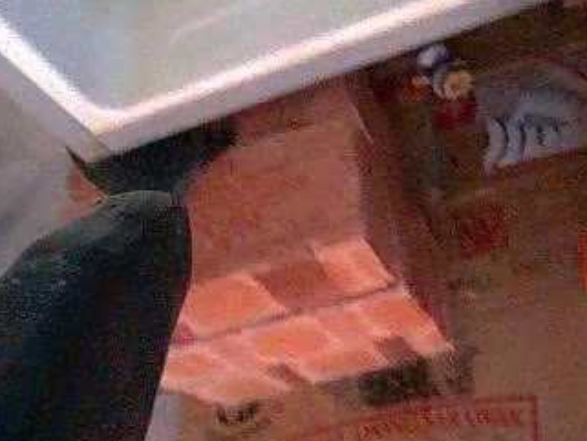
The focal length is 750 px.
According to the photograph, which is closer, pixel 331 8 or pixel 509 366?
pixel 331 8

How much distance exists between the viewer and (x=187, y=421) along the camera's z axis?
0.586 m

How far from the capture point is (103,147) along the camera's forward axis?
448 millimetres

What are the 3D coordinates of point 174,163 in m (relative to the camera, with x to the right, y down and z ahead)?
(-0.068, -0.034, 0.447)

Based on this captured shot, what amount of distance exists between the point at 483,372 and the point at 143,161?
0.262 meters

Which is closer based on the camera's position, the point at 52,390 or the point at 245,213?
the point at 52,390

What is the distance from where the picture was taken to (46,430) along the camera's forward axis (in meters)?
0.066

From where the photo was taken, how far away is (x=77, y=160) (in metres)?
0.462

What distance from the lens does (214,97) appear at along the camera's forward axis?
42.4cm

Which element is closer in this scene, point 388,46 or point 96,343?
point 96,343

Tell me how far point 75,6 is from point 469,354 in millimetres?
332

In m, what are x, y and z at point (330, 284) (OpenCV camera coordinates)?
(0.021, 0.036, 0.419)

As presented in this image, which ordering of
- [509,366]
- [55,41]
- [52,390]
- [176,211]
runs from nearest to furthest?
1. [52,390]
2. [176,211]
3. [55,41]
4. [509,366]

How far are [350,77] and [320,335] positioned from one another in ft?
0.531

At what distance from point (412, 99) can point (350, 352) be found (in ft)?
0.860

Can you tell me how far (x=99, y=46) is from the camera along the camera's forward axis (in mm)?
426

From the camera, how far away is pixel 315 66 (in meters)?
0.412

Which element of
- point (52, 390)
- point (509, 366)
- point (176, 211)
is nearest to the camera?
point (52, 390)

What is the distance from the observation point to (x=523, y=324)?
1.652 feet

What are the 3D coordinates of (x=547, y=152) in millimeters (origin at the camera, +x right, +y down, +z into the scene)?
(199, -53, 565)

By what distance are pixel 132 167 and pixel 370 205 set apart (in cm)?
14.6

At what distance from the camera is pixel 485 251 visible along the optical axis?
0.540 metres

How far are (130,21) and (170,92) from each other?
0.052 meters
